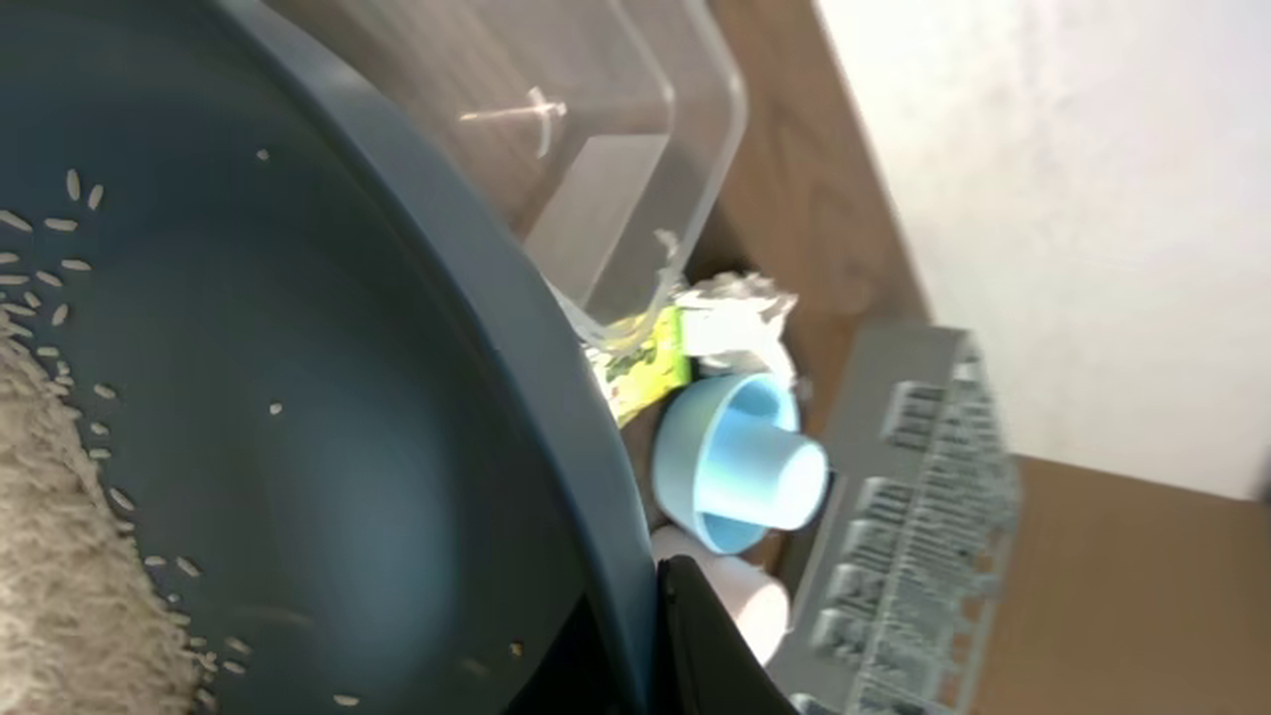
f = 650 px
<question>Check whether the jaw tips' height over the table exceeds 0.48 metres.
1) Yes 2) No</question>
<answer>2</answer>
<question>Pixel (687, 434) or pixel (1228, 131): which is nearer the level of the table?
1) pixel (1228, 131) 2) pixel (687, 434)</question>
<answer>2</answer>
